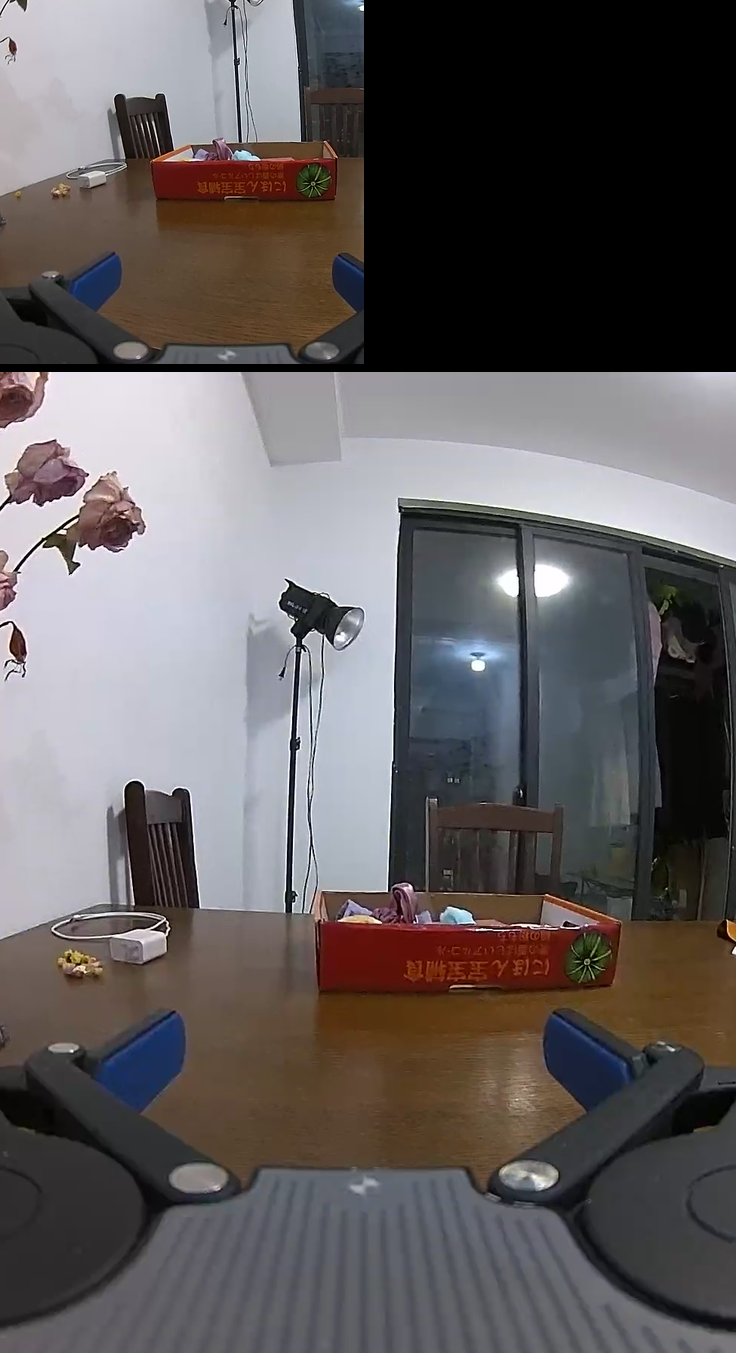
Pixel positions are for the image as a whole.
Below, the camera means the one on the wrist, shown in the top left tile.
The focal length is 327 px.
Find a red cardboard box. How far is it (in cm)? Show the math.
Position in the image: (245, 179)
Endpoints: (151, 170), (337, 171)
Size in the image = √((337 − 151)² + (171 − 170)²) = 186 px
Physical size ≈ 32.2 cm
Depth = focal length × physical size / size in the image = 327 × 32.2 / 186 = 56.6 cm
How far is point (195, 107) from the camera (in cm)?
195.1
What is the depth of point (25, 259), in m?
0.358
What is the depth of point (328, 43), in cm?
208.0
